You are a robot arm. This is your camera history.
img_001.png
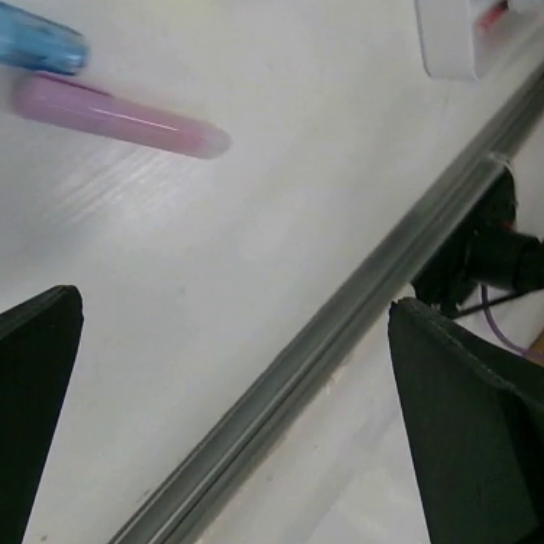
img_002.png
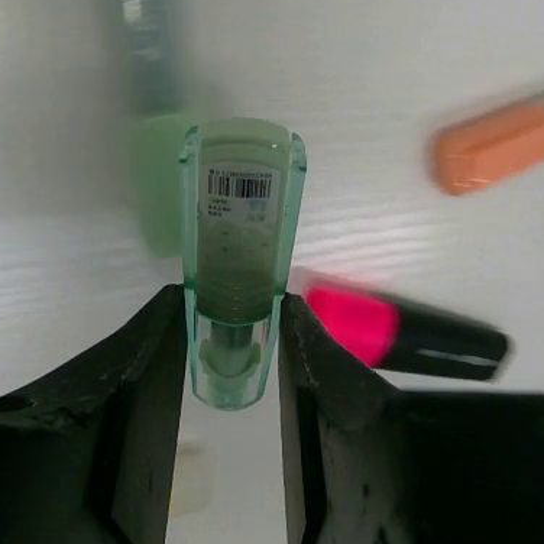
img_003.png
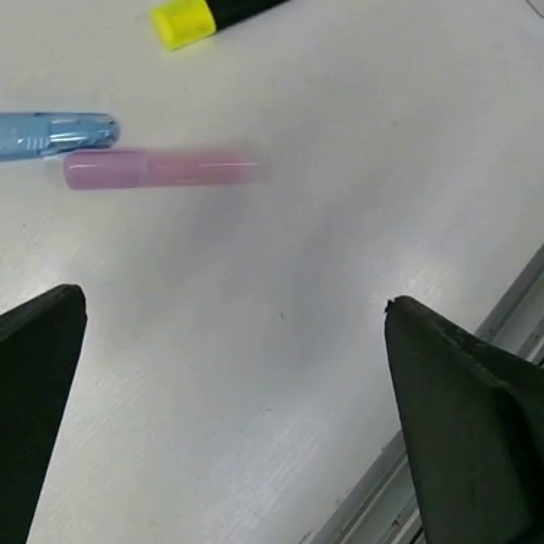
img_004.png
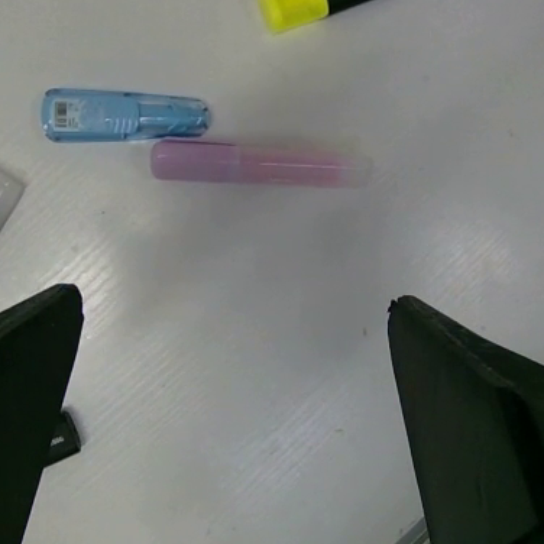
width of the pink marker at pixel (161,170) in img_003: 2.3 cm
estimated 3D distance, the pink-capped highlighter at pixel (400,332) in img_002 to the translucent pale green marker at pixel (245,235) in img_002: 10.7 cm
